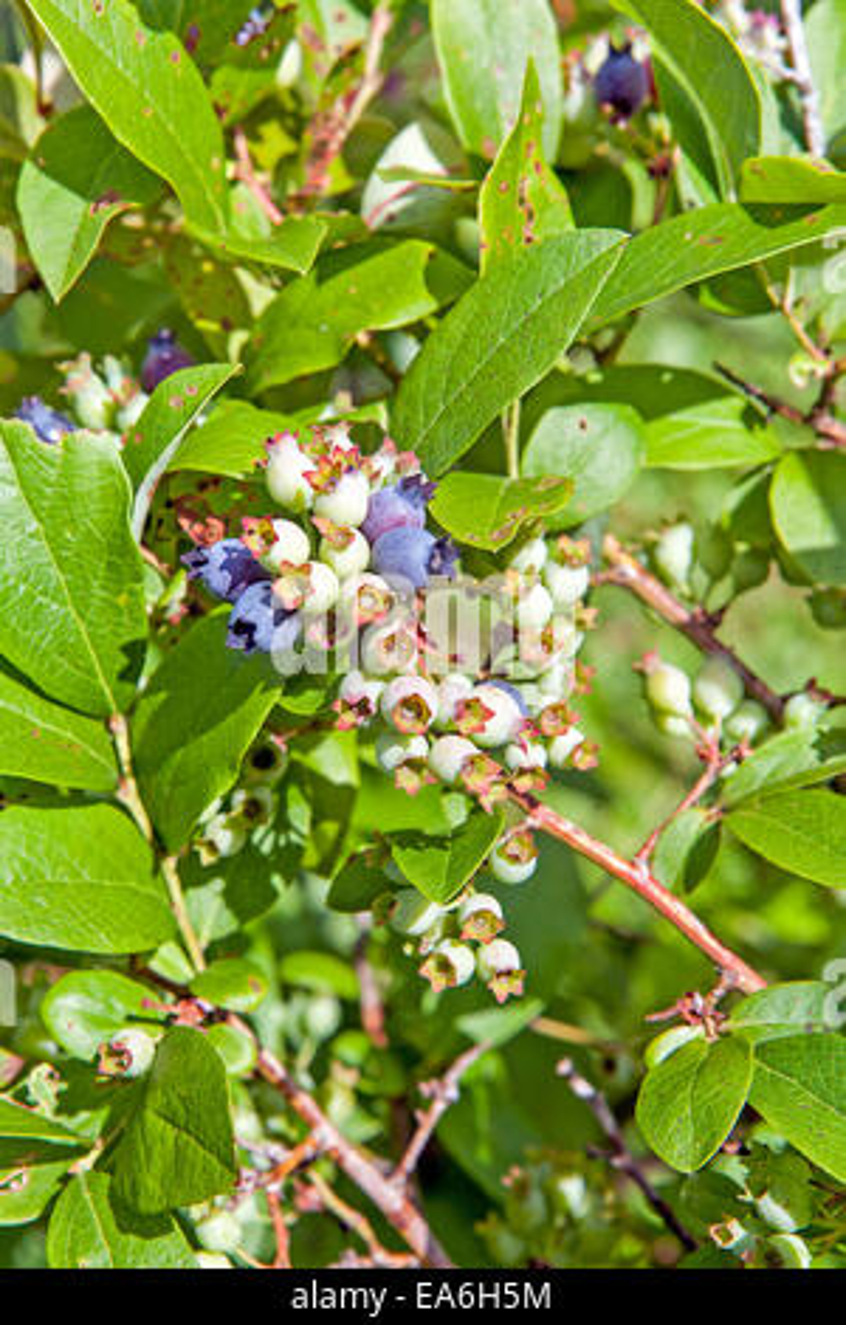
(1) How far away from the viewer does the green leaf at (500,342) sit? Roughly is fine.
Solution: 29 cm
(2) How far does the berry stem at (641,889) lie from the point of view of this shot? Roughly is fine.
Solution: 31 cm
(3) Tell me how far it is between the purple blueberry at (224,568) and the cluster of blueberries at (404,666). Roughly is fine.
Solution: 3 cm
